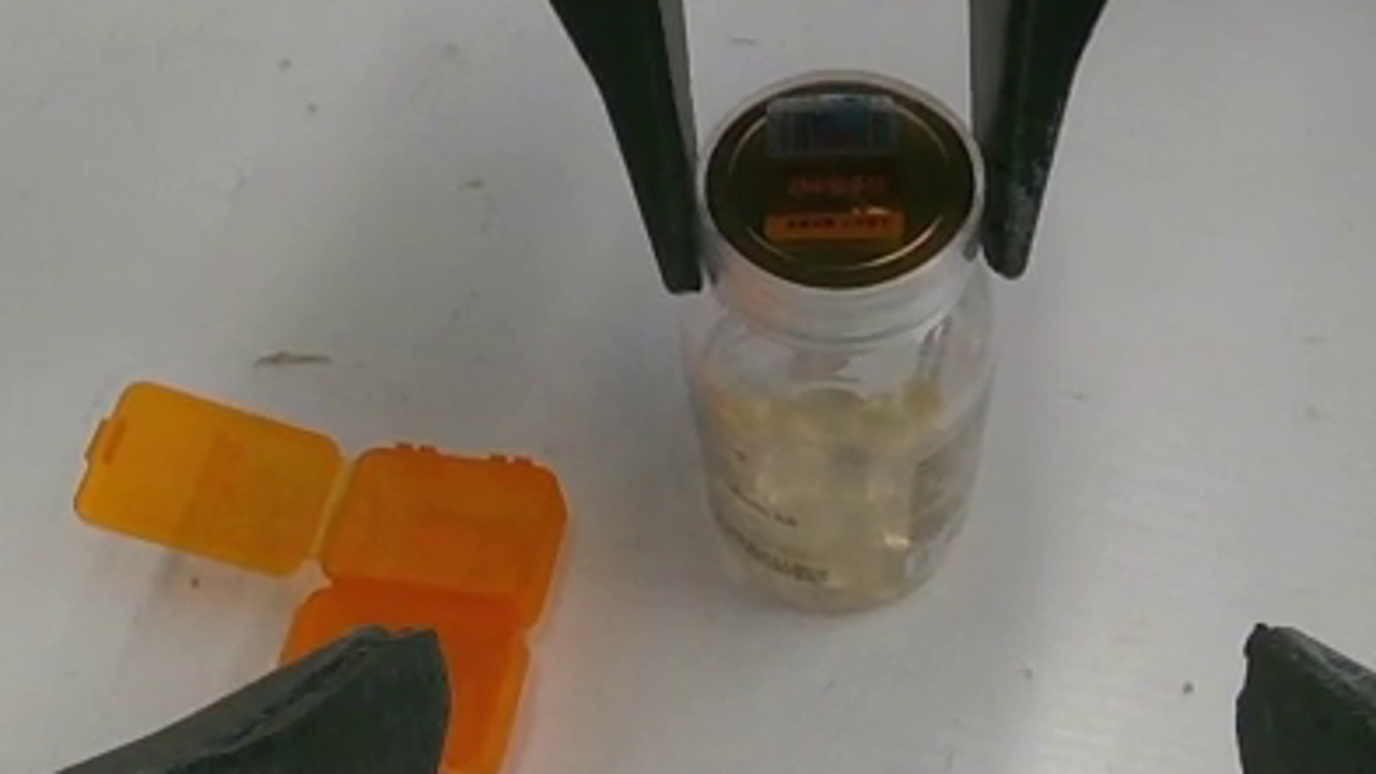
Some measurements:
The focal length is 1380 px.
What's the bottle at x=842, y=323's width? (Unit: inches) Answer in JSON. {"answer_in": 1.8}
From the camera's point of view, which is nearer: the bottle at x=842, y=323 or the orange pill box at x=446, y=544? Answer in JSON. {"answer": "bottle"}
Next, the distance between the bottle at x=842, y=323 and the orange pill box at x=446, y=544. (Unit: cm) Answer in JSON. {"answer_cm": 9.7}
